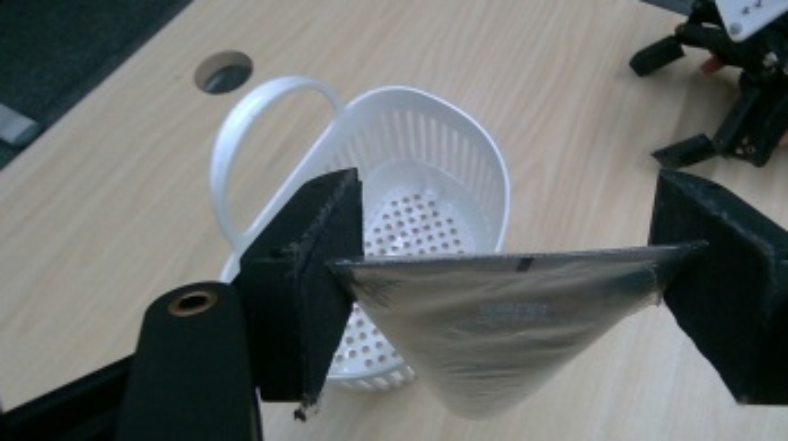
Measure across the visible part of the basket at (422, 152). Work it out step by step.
Actual size ~ 14.1 cm
Edges: (210, 183), (498, 153)
Size in pixels = sqrt((498 - 210)**2 + (183 - 153)**2) = 290 px
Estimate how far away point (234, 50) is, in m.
0.44
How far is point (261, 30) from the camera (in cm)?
45.1
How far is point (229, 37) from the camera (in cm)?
44.6
